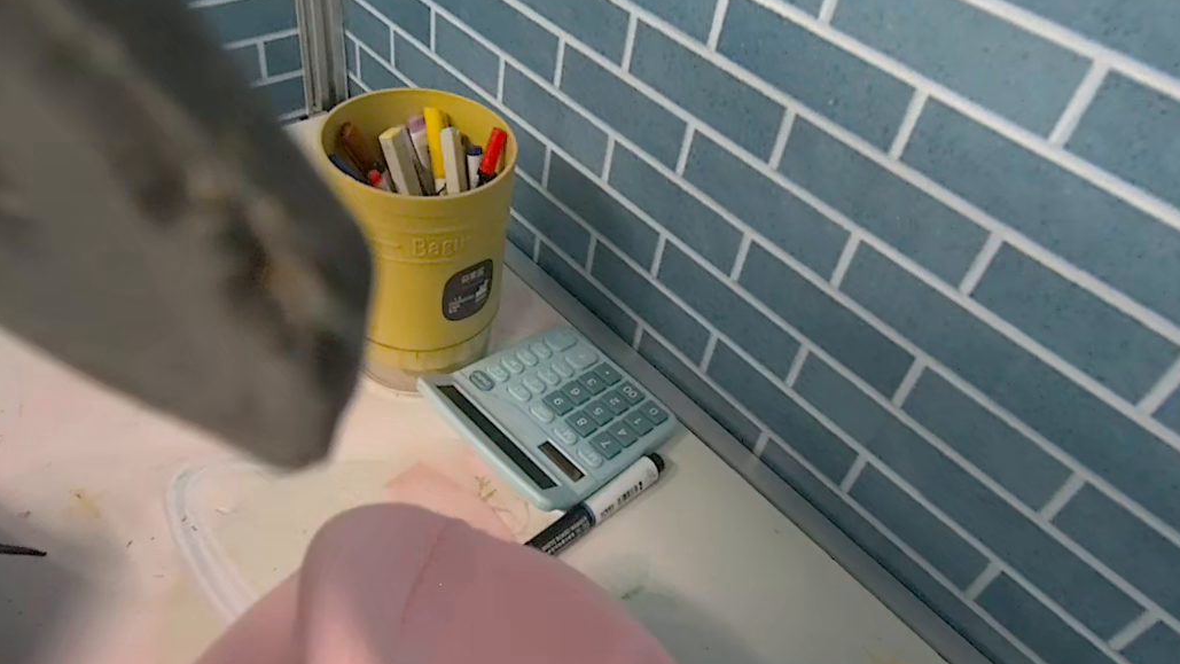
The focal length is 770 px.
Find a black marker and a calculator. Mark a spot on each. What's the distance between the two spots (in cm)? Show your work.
Black marker: pixel (634, 481), depth ≈ 49.8 cm
Calculator: pixel (542, 405), depth ≈ 51.8 cm
Difference across the image ≈ 7.4 cm
Depth difference = 51.8 − 49.8 = 2.0 cm
Total distance = √(difference across the image² + depth difference²) = √(7.4² + 2.0²) = 7.7 cm
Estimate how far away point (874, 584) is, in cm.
49.5
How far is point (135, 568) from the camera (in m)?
0.426
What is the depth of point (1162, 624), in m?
0.391
